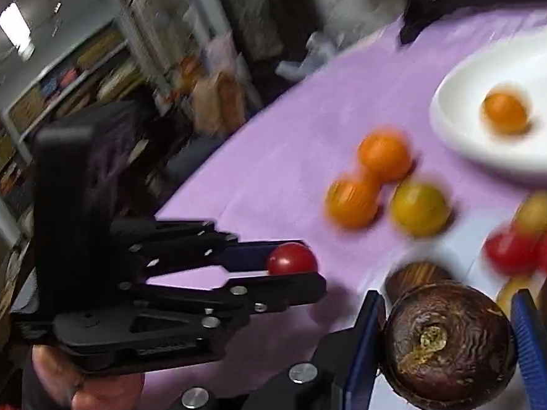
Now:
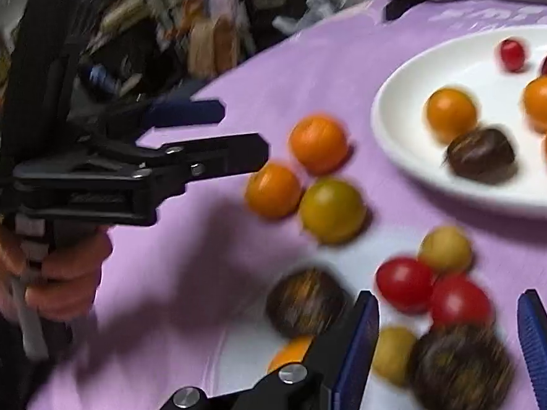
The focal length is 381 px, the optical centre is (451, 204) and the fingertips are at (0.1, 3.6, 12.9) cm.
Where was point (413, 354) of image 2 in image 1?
[544, 298]
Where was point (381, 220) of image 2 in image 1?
[467, 207]
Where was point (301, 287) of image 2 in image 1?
[417, 272]
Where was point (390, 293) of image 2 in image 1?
[501, 260]
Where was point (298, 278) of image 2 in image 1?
[411, 266]
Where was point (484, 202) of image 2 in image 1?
out of view
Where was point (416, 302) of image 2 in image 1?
[523, 264]
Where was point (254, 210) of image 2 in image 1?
[339, 222]
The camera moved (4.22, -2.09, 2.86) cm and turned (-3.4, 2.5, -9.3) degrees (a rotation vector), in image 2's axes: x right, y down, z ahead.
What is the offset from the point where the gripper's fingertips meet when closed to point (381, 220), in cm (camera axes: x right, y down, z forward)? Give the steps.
Same point in image 1: (467, 207)
Lens distortion: small
Without the rotation = (467, 207) rotated by (3.4, -2.5, 9.3) degrees = (452, 186)
Parallax in x = 452 - 381 = 71 px
Pixels from centre = 452 - 451 = 1 px
Depth = (focal length × move right - pixels from centre × move ahead) / parallax = (381 × 4.22 - 1 × 2.86) / 71 = (1607.82 - 2.86) / 71 = 1604.96 / 71 = 22.6 cm
Right of the camera = (x - centre x) × depth / focal length = (381 - 451) × 22.6 / 381 = -4.2 cm
Down from the camera = (y - centre y) × depth / focal length = (220 - 204) × 22.6 / 381 = 0.9 cm
Offset = (right, down, depth) - fingertips = (-4.2, 0.9, 22.6) - (0.1, 3.6, 12.9) = (-4.3, -2.7, 9.7) cm
Would the fingertips close on that exact spot? no
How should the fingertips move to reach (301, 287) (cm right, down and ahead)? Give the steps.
Same point in image 1: (417, 272)
Lens distortion: too large to triangulate
Depth by eye ≈ 17.2 cm
Right of the camera ≈ -7.3 cm
Down from the camera ≈ 4.0 cm
Offset = (right, down, depth) - fingertips = (-7.3, 4.0, 17.2) - (0.1, 3.6, 12.9) = (-7.4, 0.4, 4.3) cm
Would the fingertips close on that exact spot? no
